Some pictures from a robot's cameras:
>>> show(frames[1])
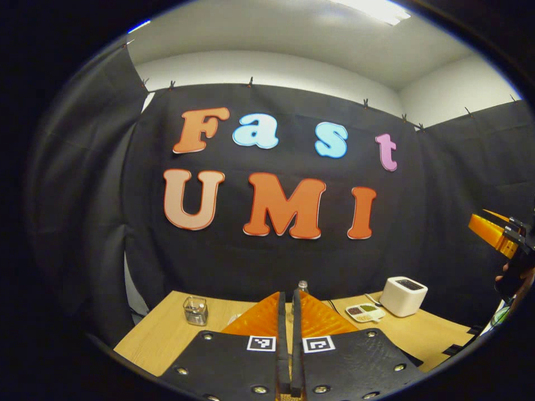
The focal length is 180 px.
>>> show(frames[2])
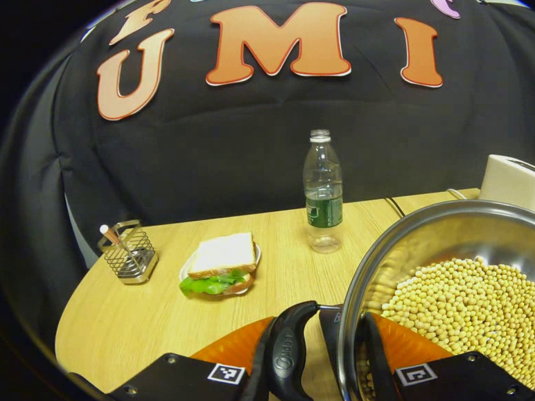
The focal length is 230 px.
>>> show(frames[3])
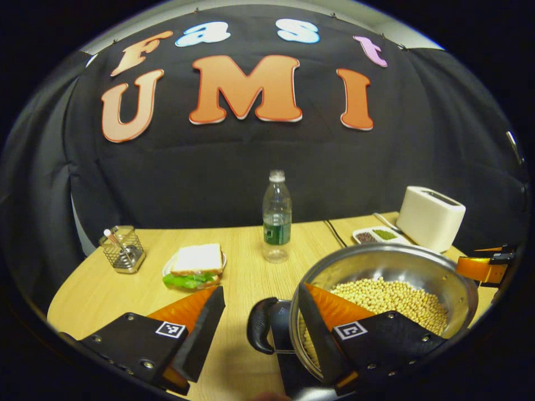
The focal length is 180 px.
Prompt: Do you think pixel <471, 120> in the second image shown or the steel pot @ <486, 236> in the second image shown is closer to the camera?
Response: The steel pot @ <486, 236> in the second image shown

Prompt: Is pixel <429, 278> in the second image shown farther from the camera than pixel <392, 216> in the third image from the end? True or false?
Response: False

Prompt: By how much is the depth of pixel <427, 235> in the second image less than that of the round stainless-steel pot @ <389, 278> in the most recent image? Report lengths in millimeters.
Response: 81 mm

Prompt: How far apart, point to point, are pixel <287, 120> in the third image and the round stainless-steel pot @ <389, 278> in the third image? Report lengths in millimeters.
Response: 544 mm

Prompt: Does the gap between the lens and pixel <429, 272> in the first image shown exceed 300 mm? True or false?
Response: True

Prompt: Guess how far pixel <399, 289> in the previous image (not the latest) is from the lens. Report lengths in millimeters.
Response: 152 mm

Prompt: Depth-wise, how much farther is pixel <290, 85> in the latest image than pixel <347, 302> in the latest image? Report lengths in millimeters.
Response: 354 mm

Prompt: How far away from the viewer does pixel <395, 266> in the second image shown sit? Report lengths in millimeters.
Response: 152 mm

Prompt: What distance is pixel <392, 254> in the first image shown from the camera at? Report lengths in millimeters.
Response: 606 mm

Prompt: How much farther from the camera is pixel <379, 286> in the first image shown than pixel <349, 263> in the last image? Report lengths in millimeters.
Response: 347 mm

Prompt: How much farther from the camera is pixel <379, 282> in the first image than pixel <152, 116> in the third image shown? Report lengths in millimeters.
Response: 162 mm

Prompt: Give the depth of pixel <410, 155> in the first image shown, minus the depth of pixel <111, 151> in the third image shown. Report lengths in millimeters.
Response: 228 mm

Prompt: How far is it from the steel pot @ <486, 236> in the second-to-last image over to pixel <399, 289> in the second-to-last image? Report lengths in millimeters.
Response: 126 mm

